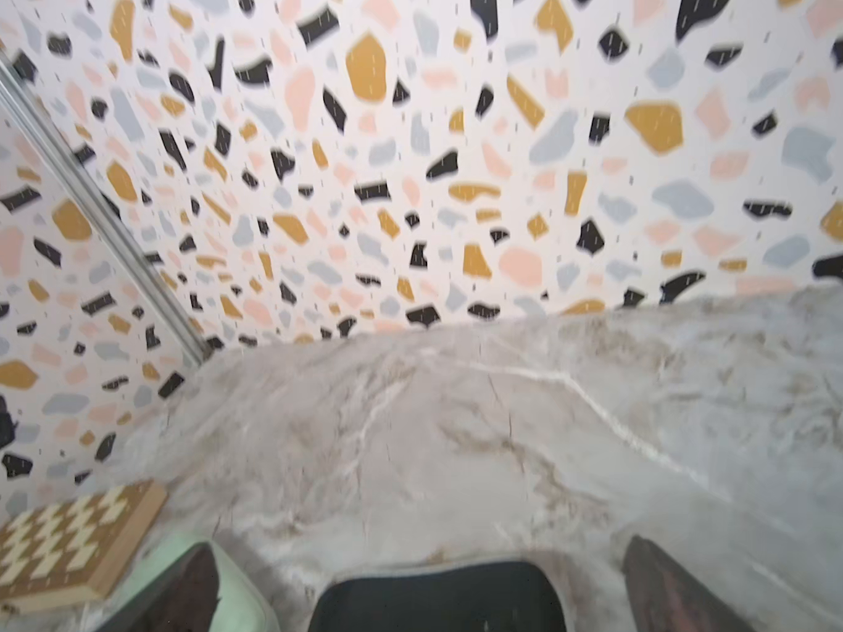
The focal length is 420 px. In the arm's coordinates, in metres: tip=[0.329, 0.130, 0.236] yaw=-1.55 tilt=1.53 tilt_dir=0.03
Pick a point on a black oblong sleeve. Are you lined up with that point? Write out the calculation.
Black oblong sleeve: at (435, 626)
Where the gripper would land if lowered straight down: below the image
Error right in the image ≈ -0.058 m
Error up in the image ≈ 0.087 m
Image right, in the arm's axes = (cos(yaw), sin(yaw)) = (cos(-1.55), sin(-1.55)) = (0.021, -1.000)
Image up, in the arm's axes = (-sin(yaw), cos(yaw)) = (1.000, 0.021)
Move = error right × image right + error up × image up = -0.058 × (0.021, -1.000) + 0.087 × (1.000, 0.021) = (0.086, 0.060) m
New position = tip + move = (0.329, 0.130) + (0.086, 0.060) = (0.415, 0.190) m
Distance to move = √(0.086² + 0.060²) = 0.105 m
Lined up (within 0.02 m)? 0.105 ≥ 0.02, so no
